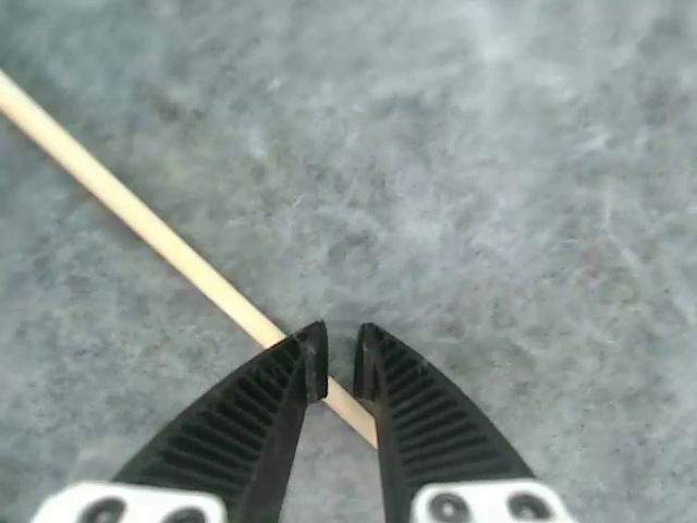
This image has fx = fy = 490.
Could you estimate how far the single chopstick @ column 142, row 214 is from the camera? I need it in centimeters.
11.1 centimeters

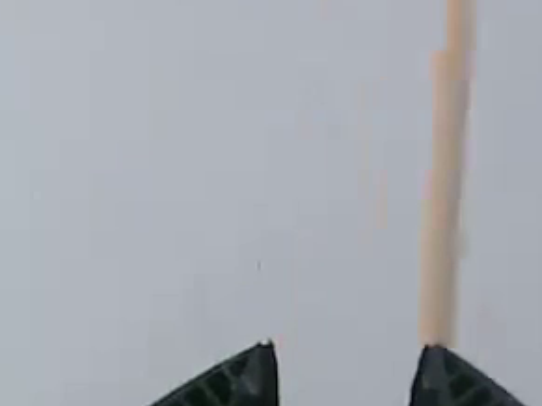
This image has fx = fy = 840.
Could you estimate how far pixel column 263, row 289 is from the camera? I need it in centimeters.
34.3 centimeters

